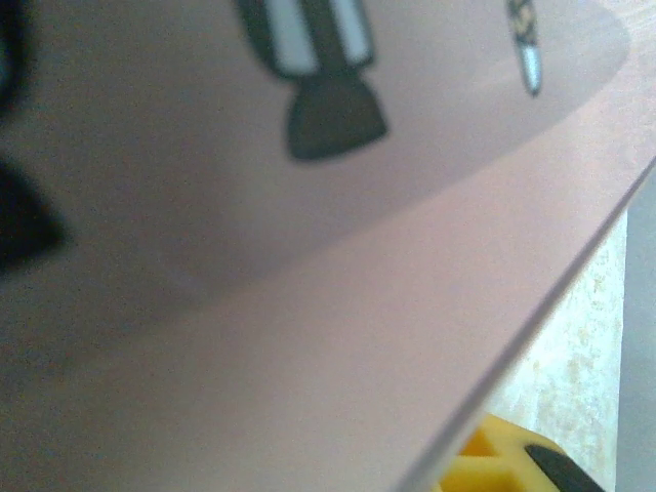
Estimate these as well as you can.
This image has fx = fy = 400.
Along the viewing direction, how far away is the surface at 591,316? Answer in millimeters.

350 mm

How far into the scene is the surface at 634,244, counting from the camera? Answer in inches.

19.6 in

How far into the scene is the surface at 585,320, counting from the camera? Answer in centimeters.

33.8 cm

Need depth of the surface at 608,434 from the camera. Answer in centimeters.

39.3 cm

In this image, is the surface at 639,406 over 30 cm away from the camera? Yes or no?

yes

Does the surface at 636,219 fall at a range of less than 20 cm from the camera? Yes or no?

no

